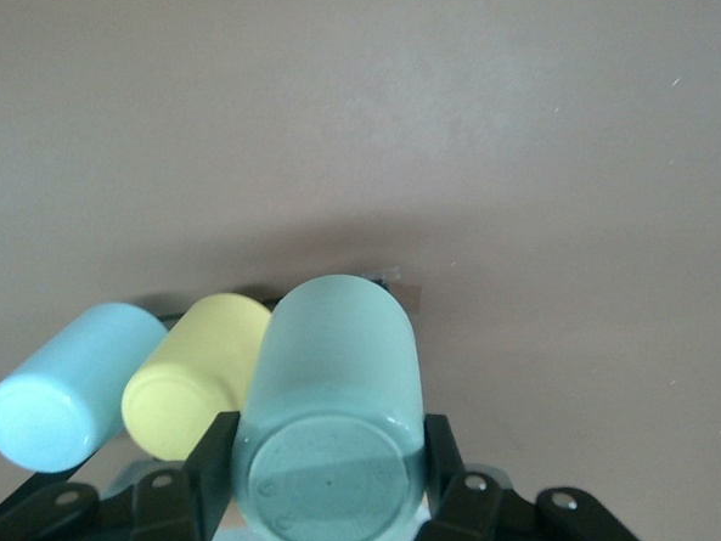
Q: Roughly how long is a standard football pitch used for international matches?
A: It is about 100 to 110 metres long.
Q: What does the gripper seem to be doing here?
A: Grasping a cup
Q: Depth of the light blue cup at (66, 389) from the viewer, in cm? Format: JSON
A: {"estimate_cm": 24.5}
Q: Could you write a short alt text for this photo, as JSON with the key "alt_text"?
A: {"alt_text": "Pastel cups in blue, yellow and mint beside a black gripper on a plain grey-beige surface"}
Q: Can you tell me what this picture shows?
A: Three pastel plastic cups, one blue, one yellow and one mint green, sit near a black gripper against a plain greyish surface.
